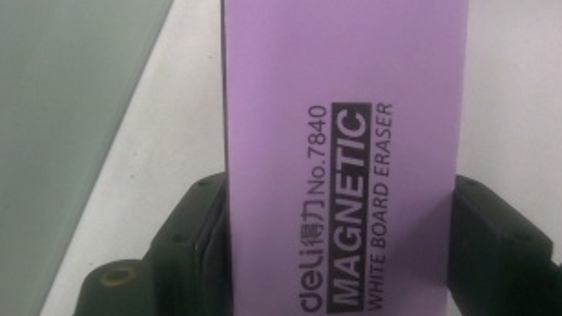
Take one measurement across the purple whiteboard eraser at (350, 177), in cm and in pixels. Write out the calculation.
Physical size ≈ 4.4 cm
Endpoints: (230, 177), (453, 177)
Size in pixels = 453 - 230 = 223 px
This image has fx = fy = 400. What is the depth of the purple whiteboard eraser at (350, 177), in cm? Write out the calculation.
Depth = focal length · physical size / size in pixels = 400 · 4.4 / 223 = 7.9 cm
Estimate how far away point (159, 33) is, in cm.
14.8
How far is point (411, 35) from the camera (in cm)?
7.6
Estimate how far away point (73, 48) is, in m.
0.124
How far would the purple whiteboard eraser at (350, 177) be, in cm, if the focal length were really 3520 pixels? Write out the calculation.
Depth = focal length · physical size / size in pixels = 3520 · 4.4 / 223 = 69.5 cm
